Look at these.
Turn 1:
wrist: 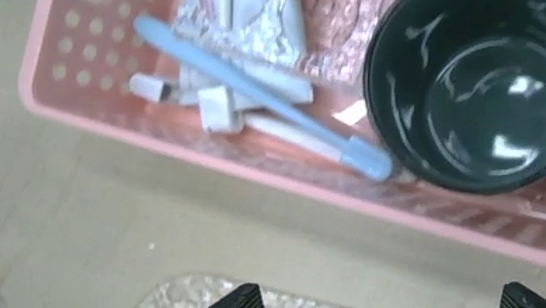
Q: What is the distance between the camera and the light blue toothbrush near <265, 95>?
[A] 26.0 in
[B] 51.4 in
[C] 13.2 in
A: C
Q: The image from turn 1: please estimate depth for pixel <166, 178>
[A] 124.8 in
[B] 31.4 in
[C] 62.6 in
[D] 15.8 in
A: D
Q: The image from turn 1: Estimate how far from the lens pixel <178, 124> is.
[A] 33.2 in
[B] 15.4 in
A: B
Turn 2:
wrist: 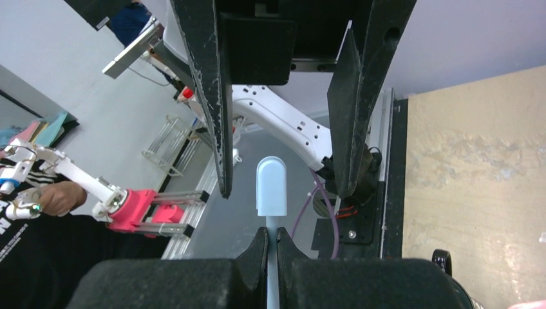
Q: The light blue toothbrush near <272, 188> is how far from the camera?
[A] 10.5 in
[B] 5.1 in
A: B
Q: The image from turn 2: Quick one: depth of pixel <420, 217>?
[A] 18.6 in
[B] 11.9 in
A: A
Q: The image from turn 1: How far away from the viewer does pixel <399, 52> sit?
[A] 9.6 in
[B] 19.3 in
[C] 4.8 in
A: A
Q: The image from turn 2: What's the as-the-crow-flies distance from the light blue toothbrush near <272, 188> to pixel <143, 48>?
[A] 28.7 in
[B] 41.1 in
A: B
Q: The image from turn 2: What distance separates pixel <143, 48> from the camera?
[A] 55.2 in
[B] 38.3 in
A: B
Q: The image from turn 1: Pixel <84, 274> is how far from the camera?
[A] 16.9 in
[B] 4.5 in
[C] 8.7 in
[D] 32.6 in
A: A
